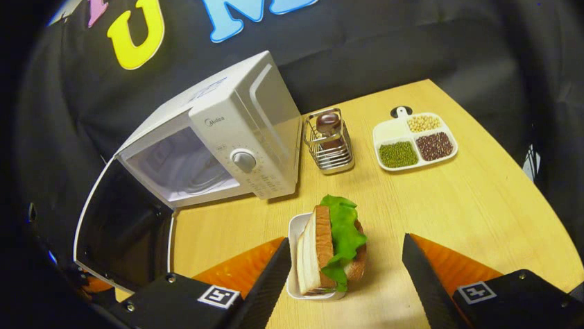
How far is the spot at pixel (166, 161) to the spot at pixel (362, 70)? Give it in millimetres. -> around 662 millimetres
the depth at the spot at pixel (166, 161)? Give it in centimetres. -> around 61.3 centimetres
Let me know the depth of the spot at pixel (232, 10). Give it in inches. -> around 18.5 inches
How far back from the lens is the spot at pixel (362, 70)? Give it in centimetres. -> around 55.1 centimetres
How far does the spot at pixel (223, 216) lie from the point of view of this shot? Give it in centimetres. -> around 50.1 centimetres
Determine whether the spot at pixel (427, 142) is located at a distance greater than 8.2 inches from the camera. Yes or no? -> yes
